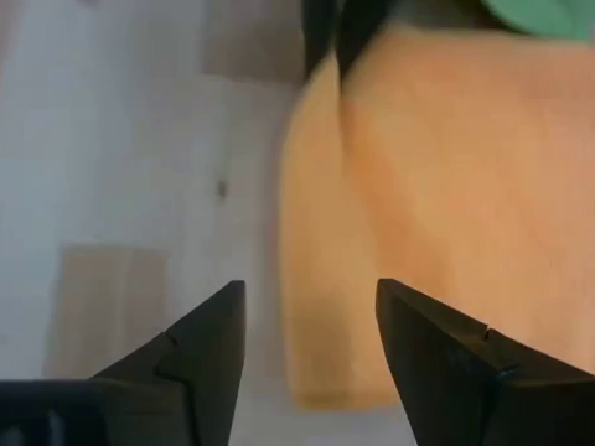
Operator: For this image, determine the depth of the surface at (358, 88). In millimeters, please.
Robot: 178
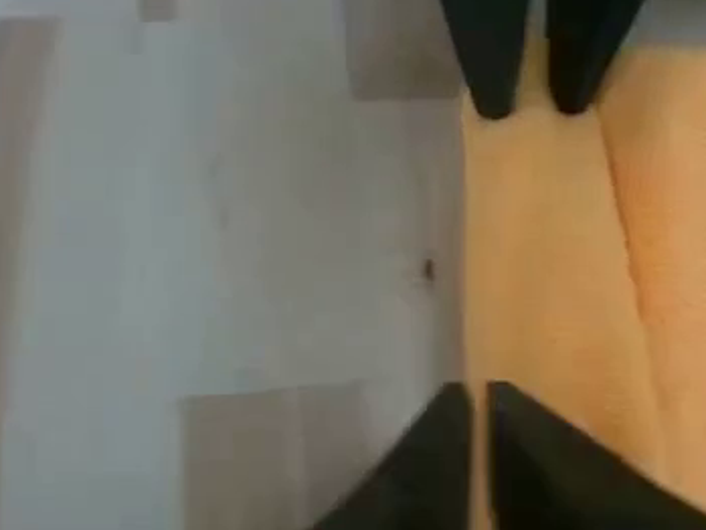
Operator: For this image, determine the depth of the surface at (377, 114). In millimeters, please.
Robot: 174
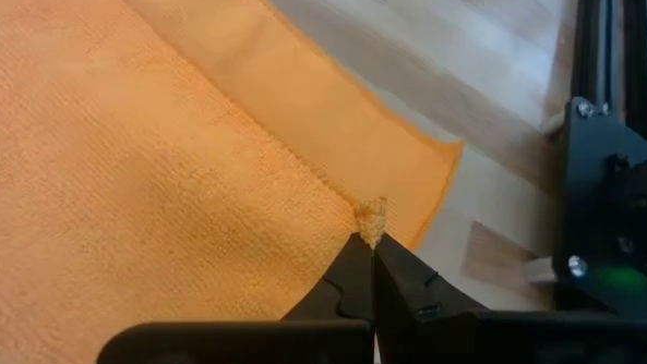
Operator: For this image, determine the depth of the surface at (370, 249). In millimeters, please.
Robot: 92
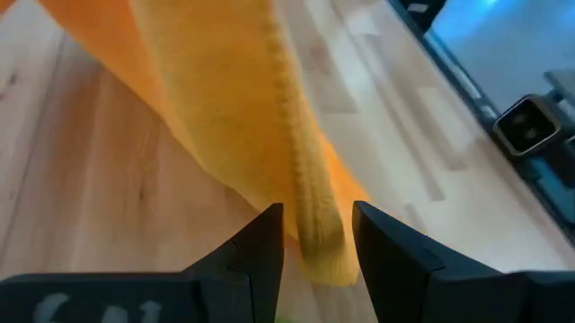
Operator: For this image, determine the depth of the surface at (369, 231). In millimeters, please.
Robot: 87
